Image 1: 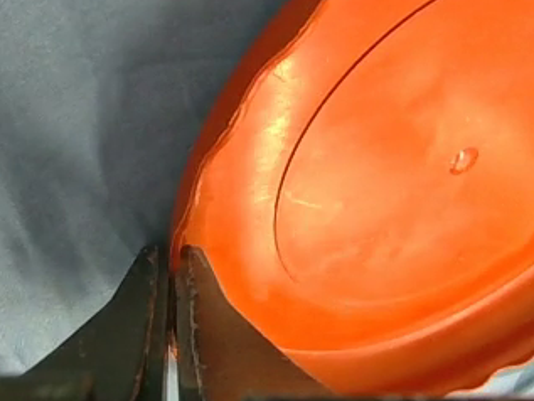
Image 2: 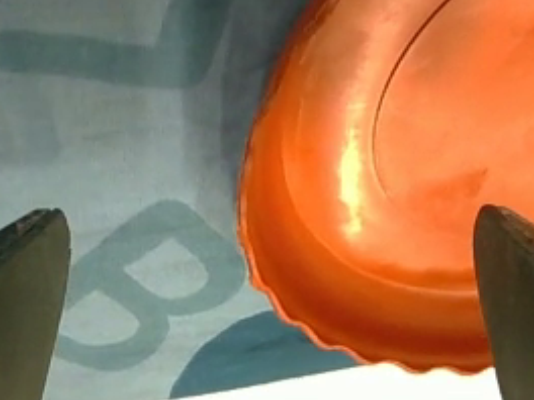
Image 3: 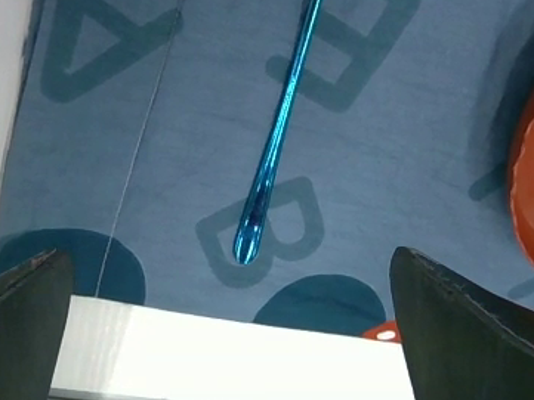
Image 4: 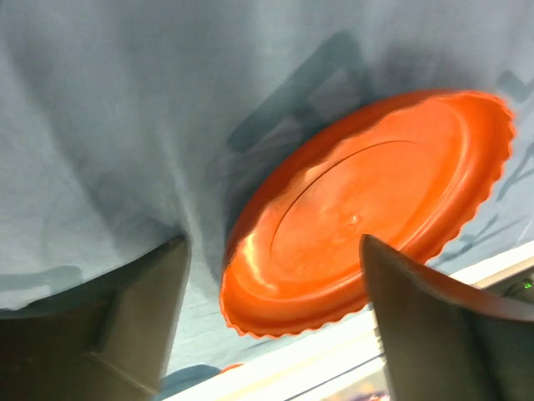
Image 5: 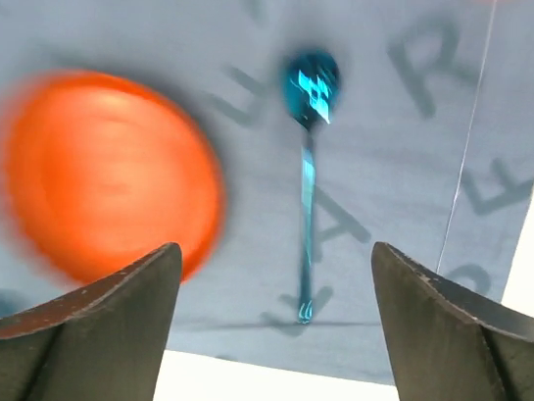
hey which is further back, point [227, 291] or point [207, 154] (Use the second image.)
Point [227, 291]
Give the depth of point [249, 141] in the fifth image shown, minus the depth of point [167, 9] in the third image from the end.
63 millimetres
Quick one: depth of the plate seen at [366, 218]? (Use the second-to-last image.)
188 millimetres
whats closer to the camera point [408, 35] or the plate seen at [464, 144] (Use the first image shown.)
Point [408, 35]
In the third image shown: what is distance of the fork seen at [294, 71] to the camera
232 millimetres
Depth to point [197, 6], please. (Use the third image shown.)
213 millimetres
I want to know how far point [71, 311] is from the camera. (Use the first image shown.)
145 millimetres
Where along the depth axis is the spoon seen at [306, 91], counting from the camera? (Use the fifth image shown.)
236 millimetres
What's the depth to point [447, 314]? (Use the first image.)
218 millimetres
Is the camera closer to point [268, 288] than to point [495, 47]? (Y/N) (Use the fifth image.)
N
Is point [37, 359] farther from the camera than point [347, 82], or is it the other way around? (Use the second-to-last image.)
Point [347, 82]
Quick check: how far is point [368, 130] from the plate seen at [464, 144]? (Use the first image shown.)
32 millimetres
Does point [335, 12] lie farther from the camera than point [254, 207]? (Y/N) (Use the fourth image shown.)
N
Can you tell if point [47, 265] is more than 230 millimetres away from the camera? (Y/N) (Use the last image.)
Y
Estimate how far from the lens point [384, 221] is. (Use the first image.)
173 millimetres
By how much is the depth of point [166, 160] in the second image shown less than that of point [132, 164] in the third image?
68 millimetres
